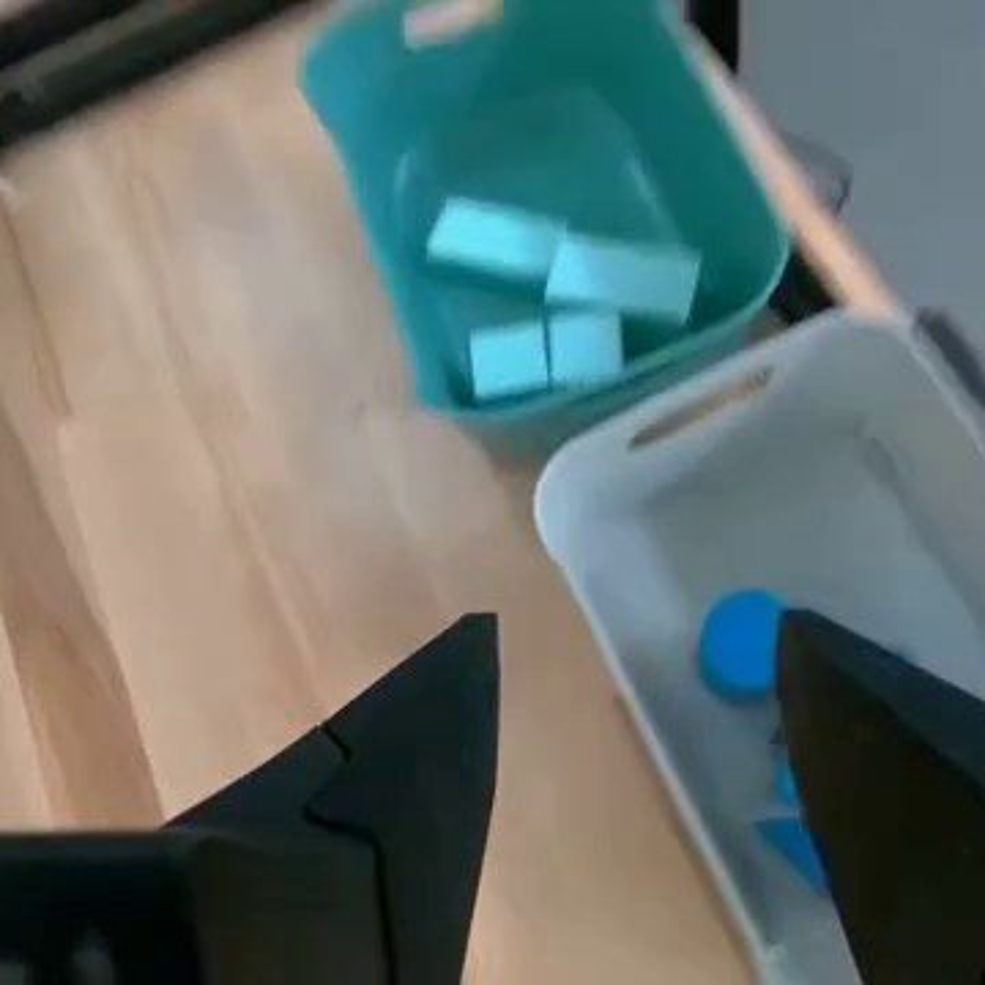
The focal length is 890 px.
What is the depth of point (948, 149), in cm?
140.4
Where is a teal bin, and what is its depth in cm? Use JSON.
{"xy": [543, 113], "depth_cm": 44.2}
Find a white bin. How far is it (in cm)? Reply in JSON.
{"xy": [811, 480], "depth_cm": 36.7}
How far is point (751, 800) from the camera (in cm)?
33.0
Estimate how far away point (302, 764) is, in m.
0.068
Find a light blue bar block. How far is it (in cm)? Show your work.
Pixel: (636, 277)
Edges: (554, 267), (695, 287)
Span in pixels = √((695 − 554)² + (287 − 267)²) = 142 px
Real span ≈ 6.1 cm
Depth = focal length × real span / span in pixels = 890 × 6.1 / 142 = 38.2 cm
